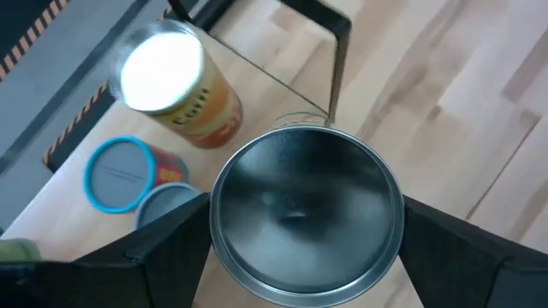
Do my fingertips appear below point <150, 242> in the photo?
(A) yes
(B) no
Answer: B
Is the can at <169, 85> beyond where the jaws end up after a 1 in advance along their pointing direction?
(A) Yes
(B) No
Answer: A
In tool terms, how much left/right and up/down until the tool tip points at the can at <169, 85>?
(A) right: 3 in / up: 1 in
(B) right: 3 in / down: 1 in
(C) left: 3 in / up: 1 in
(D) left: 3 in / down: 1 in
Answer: C
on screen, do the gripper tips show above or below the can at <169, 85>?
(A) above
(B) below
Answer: B
